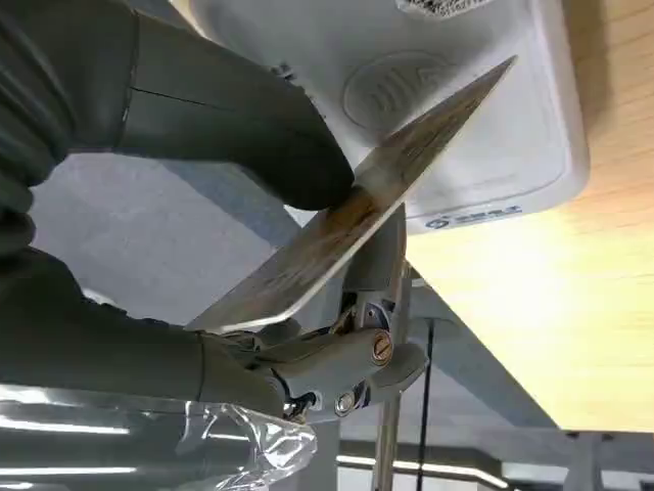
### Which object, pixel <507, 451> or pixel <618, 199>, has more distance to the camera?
Pixel <507, 451>.

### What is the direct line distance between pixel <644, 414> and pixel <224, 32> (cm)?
51 centimetres.

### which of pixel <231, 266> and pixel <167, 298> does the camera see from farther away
Pixel <167, 298>.

